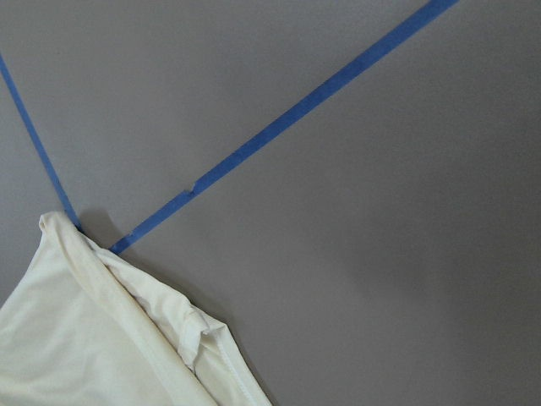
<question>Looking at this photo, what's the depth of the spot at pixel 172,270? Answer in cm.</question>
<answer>around 32 centimeters</answer>
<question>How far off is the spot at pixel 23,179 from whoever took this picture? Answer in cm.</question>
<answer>around 39 centimeters</answer>
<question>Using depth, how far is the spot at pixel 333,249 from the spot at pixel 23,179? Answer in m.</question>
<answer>around 0.33 meters</answer>
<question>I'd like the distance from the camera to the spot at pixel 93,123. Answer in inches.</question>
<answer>around 14 inches</answer>
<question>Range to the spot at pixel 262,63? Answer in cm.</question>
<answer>around 27 centimeters</answer>
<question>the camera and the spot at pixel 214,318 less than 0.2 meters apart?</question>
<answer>nope</answer>
